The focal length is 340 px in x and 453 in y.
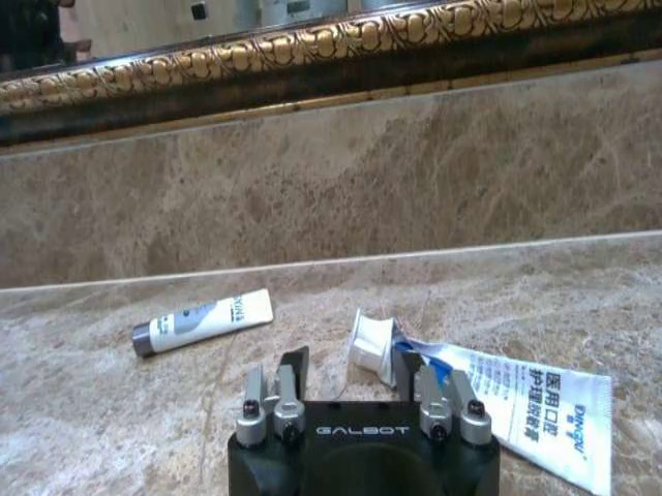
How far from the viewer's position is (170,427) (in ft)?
0.75

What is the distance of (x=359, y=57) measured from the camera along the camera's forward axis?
29.9 cm

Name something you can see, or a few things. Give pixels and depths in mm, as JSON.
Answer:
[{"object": "white-and-blue toothpaste tube", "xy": [507, 408], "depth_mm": 190}, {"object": "small white tube", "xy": [202, 321], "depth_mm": 291}]

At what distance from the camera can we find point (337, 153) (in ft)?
1.10

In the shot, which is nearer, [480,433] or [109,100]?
[480,433]

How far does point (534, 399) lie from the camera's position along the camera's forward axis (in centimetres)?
18.8

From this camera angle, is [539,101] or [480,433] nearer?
[480,433]

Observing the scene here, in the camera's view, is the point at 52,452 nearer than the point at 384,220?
Yes

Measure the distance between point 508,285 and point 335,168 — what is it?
18.1 cm

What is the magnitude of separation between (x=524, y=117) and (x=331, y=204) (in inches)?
7.61

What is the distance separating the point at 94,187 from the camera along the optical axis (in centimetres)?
36.9

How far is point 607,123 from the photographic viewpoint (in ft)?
1.01

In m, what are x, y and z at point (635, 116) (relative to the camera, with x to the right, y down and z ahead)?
(0.274, -0.094, 0.303)

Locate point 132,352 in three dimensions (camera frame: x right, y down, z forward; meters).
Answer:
(-0.178, 0.066, 0.296)

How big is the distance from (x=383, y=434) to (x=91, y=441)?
0.711 feet

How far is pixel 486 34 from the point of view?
0.931ft

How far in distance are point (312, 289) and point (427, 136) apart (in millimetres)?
158

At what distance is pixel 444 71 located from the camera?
0.31m
